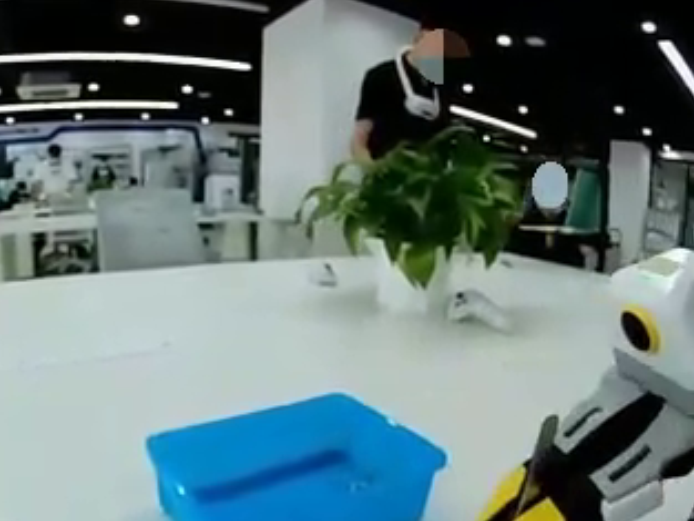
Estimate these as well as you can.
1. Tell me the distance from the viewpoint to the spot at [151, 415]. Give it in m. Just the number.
0.40
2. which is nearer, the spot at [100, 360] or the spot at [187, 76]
spot at [100, 360]
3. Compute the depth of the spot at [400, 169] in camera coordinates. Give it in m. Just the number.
0.77
